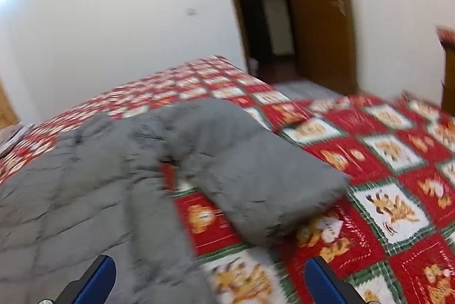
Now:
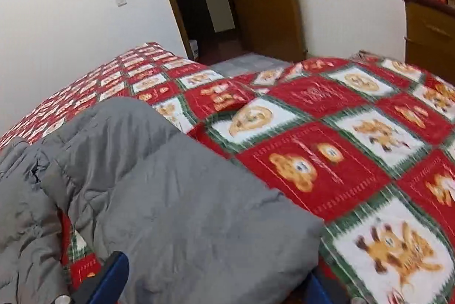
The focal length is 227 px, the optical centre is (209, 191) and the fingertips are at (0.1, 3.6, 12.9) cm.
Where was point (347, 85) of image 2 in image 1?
[377, 118]
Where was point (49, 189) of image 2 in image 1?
[162, 147]
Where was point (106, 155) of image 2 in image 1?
[214, 133]
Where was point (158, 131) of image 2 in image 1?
[252, 125]
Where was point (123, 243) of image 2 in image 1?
[230, 185]
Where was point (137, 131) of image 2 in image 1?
[238, 123]
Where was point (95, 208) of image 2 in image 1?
[206, 165]
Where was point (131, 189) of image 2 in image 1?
[235, 156]
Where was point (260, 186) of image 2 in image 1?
[320, 161]
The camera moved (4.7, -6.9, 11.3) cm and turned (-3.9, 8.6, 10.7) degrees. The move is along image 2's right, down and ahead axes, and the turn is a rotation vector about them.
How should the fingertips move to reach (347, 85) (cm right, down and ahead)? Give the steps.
In image 1: (377, 118)
Lens distortion: too large to triangulate
Depth ~ 23.1 cm
Right of the camera ~ 17.7 cm
Down from the camera ~ -13.6 cm
From the fingertips = (right, down, depth) - fingertips = (17.7, -13.6, 23.1) - (0.1, 3.6, 12.9) = (17.6, -17.2, 10.2) cm
Would closing now pinch that exact spot? no
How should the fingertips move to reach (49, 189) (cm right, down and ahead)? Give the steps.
In image 1: (162, 147)
Lens distortion: too large to triangulate
Depth ~ 20.7 cm
Right of the camera ~ -17.9 cm
Down from the camera ~ -0.2 cm
From the fingertips = (right, down, depth) - fingertips = (-17.9, -0.2, 20.7) - (0.1, 3.6, 12.9) = (-18.0, -3.8, 7.8) cm
Would closing now pinch that exact spot? no
